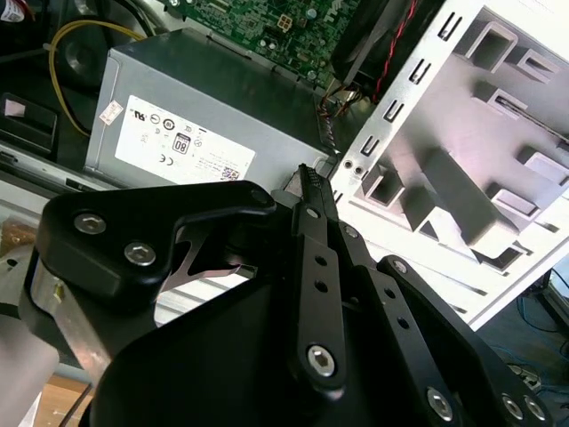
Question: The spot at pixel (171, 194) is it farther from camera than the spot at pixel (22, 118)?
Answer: No.

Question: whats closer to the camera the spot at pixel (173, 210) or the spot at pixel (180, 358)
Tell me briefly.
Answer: The spot at pixel (180, 358) is closer to the camera.

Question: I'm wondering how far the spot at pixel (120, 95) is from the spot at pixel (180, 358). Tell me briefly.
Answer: approx 18 cm

